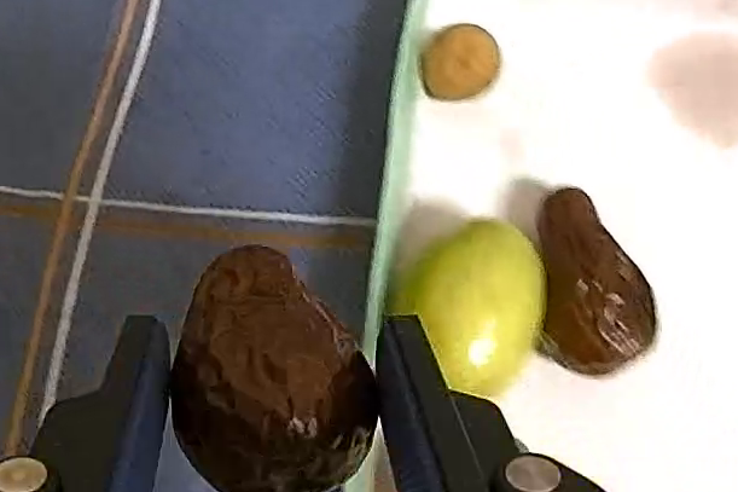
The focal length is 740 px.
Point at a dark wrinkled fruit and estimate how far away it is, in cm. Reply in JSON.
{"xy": [271, 387], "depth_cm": 10.6}
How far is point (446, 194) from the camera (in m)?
0.225
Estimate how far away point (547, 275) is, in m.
0.183
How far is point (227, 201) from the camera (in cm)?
24.0
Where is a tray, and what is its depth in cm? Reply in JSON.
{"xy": [680, 87], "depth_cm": 22.8}
